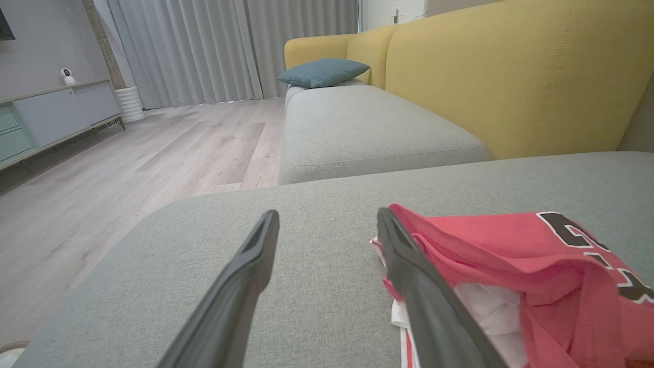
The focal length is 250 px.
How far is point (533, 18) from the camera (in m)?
0.545
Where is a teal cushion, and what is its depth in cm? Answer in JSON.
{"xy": [323, 72], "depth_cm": 159.0}
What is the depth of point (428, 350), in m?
0.062
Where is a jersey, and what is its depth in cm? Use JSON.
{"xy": [511, 246], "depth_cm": 19.8}
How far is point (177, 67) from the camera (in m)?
3.287
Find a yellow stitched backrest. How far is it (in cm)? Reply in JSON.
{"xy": [511, 76], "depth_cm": 60.7}
